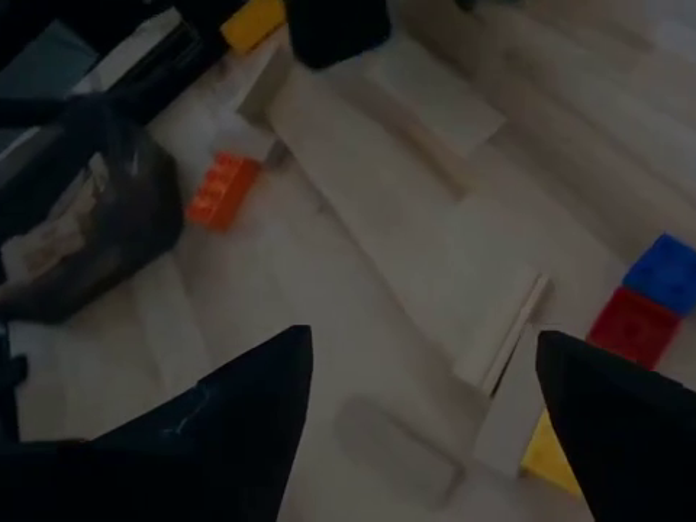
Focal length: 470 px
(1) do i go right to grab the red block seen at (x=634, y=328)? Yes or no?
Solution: yes
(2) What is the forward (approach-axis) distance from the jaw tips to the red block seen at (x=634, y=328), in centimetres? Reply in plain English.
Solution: The along-axis distance from the fingertips to the red block seen at (x=634, y=328) works out to 10.4cm.
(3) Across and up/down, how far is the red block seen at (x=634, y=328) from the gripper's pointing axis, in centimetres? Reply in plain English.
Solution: The alignment correction needed for the red block seen at (x=634, y=328) in the end effector's frame is 10.9cm right and 5.2cm down.
